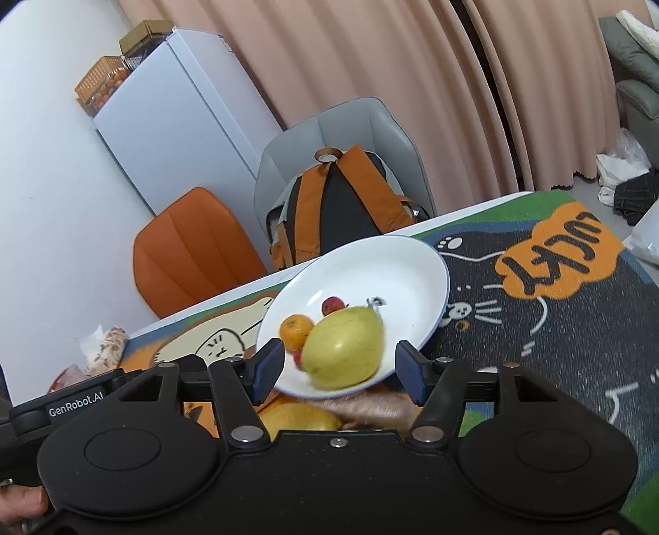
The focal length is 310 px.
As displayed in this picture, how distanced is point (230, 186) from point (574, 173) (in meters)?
1.831

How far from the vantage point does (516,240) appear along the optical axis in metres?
0.299

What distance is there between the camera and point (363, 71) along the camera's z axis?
114.3 centimetres

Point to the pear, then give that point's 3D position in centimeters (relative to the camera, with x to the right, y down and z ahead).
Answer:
(344, 348), at (0.4, 5.9, 22.9)

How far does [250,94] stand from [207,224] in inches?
23.61

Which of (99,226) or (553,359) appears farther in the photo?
(99,226)

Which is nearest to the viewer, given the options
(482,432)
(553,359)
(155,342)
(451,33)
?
(482,432)

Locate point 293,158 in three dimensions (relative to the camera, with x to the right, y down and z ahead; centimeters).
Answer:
(-12.5, -30.8, 79.7)

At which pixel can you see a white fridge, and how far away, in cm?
[165,132], 90.6 cm

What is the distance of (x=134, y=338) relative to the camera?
2.042 feet

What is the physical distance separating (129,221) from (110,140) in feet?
1.169

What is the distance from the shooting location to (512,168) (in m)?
1.295

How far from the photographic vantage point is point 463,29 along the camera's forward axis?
92.9cm

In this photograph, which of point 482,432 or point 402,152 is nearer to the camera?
point 482,432

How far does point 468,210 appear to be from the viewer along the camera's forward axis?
38.8cm

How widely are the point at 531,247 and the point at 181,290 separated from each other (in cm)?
111.7

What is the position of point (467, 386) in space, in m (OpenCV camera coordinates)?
(0.039, 0.035, 0.083)

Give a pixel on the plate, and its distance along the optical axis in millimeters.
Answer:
(412,268), 314 millimeters

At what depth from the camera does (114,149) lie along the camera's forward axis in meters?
0.927

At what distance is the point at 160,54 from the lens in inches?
28.53
